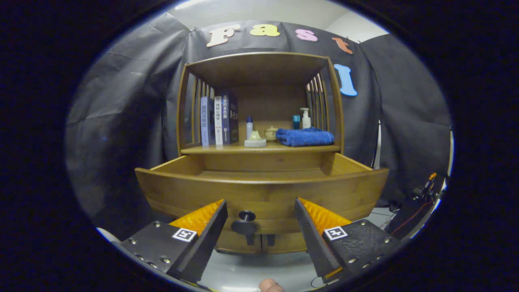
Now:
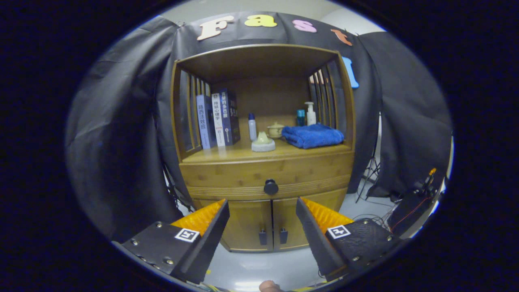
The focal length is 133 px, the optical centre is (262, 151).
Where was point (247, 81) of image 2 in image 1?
[248, 87]
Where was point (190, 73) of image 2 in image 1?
[197, 77]
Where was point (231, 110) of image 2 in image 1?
[231, 112]
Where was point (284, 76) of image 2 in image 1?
[283, 84]
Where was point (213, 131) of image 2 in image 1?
[213, 130]
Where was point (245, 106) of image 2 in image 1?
[245, 110]
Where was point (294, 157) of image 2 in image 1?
[281, 152]
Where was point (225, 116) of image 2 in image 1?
[225, 117]
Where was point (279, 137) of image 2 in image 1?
[274, 140]
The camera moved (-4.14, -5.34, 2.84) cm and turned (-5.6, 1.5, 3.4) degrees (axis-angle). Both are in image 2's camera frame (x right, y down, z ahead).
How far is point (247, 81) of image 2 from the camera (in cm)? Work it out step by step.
Same point in image 1: (248, 87)
Lens distortion: too large to triangulate
Estimated depth ≈ 61.0 cm
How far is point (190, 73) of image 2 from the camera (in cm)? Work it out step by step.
Same point in image 1: (197, 77)
Lens distortion: too large to triangulate
Estimated depth ≈ 38.1 cm
